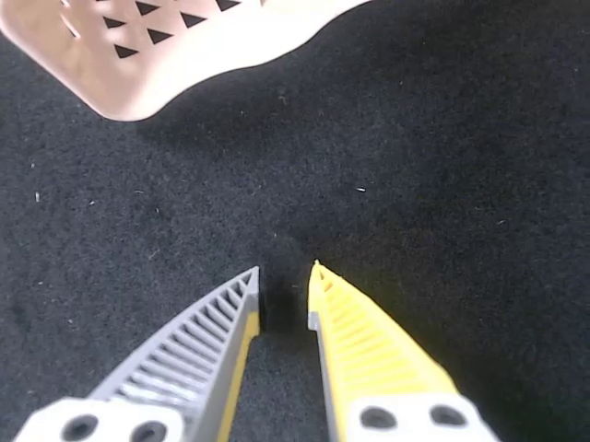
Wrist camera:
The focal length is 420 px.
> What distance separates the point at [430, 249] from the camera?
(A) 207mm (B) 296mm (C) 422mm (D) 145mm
D
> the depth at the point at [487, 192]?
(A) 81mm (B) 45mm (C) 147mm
C
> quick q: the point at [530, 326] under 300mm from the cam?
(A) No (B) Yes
B
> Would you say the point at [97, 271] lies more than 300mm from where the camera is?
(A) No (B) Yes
A
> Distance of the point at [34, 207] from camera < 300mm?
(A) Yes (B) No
A
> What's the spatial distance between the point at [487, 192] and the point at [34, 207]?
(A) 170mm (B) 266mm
A
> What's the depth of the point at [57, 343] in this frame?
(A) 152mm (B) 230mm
A
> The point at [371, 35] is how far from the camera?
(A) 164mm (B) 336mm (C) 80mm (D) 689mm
A
